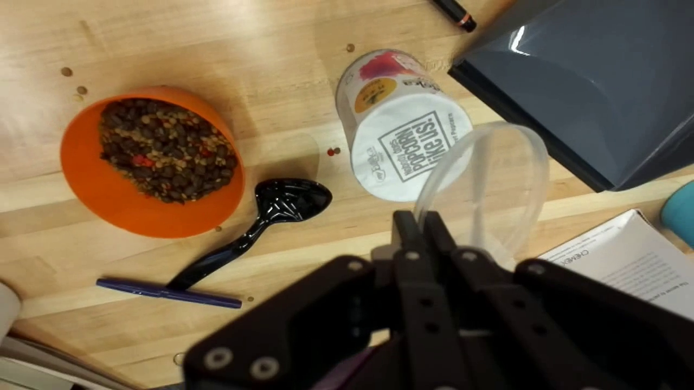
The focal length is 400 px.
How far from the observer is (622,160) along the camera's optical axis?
1.236 ft

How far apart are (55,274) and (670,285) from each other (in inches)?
24.49

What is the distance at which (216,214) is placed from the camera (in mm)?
316

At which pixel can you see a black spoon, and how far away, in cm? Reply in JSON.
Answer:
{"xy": [290, 200], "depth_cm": 34.2}

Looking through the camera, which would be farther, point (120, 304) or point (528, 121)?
point (120, 304)

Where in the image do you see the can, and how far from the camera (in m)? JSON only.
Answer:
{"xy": [406, 141], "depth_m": 0.232}

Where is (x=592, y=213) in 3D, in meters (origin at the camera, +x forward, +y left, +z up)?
(0.434, -0.267, -0.019)

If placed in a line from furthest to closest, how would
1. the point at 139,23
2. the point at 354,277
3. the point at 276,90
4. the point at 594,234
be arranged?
the point at 594,234 > the point at 276,90 > the point at 139,23 > the point at 354,277

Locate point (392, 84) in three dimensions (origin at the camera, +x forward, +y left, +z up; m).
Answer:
(0.234, -0.026, 0.065)

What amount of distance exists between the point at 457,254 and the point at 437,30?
21.7cm

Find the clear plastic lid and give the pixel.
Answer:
[512, 178]

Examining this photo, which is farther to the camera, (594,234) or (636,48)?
(594,234)

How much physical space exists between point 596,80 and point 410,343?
13.15 inches

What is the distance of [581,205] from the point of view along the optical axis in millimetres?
424

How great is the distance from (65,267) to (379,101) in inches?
13.54

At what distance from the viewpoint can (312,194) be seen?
1.114 ft

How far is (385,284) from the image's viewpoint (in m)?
0.12

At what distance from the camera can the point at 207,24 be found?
0.878 ft

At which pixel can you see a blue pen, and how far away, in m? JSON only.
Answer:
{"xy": [168, 292], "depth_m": 0.399}

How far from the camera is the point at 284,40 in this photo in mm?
281

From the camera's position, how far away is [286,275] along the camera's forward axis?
0.43 metres
